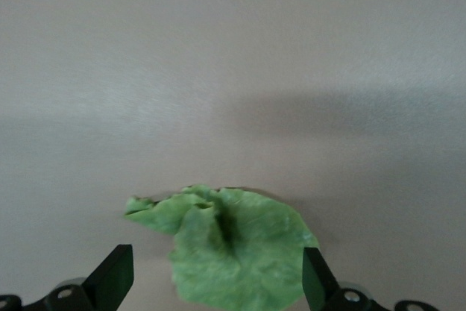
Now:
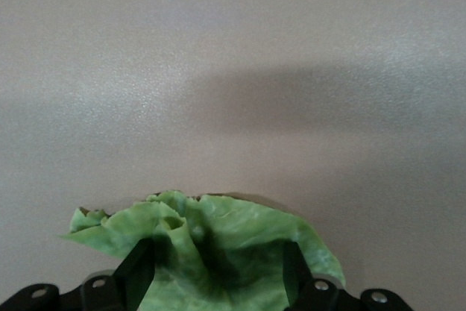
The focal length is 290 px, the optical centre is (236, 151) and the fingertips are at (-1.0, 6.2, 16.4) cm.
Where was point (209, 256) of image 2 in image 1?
[225, 230]
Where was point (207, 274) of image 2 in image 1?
[224, 244]
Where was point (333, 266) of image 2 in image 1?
[313, 243]
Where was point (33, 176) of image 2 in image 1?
[99, 171]
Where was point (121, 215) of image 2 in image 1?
[164, 204]
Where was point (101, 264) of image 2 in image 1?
[146, 237]
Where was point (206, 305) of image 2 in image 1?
[221, 267]
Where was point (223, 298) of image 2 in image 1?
[234, 262]
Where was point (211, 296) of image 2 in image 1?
[225, 260]
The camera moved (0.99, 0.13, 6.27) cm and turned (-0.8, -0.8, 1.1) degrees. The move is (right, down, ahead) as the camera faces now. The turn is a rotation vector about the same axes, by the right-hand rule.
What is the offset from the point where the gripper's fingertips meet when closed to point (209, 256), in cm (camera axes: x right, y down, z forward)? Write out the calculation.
Same point in image 1: (225, 230)
Lens distortion: small
Without the rotation = (225, 230) rotated by (0.8, 0.8, -1.1) degrees = (231, 226)
Parallax in y = 226 - 256 = -30 px
Pixels from centre = 226 - 151 = 75 px
Depth = (focal length × move down - pixels from centre × move ahead) / parallax = (290 × 0.13 - 75 × 6.27) / (-30) = (37.7 - 470.25) / (-30) = -432.55 / (-30) = 14.4 cm
Right of the camera = (x - centre x) × depth / focal length = (209 - 236) × 14.4 / 290 = -1.3 cm
Down from the camera = (y - centre y) × depth / focal length = (256 - 151) × 14.4 / 290 = 5.2 cm
From the fingertips = (right, down, depth) - fingertips = (-1.3, 5.2, 14.4) - (-1.0, 6.2, 16.4) = (-0.3, -1.0, -2.0) cm
Would the fingertips close on that exact spot? maybe
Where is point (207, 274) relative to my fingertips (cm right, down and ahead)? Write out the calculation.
Same point in image 1: (224, 244)
Lens distortion: small
Without the rotation = (224, 244) rotated by (0.8, 0.8, -1.1) degrees = (230, 240)
Parallax in y = 240 - 274 = -34 px
Pixels from centre = 240 - 151 = 89 px
Depth = (focal length × move down - pixels from centre × move ahead) / parallax = (290 × 0.13 - 89 × 6.27) / (-34) = (37.7 - 558.03) / (-34) = -520.33 / (-34) = 15.3 cm
Right of the camera = (x - centre x) × depth / focal length = (207 - 236) × 15.3 / 290 = -1.5 cm
Down from the camera = (y - centre y) × depth / focal length = (274 - 151) × 15.3 / 290 = 6.5 cm
From the fingertips = (right, down, depth) - fingertips = (-1.5, 6.5, 15.3) - (-1.0, 6.2, 16.4) = (-0.5, 0.3, -1.1) cm
Would the fingertips close on that exact spot? yes
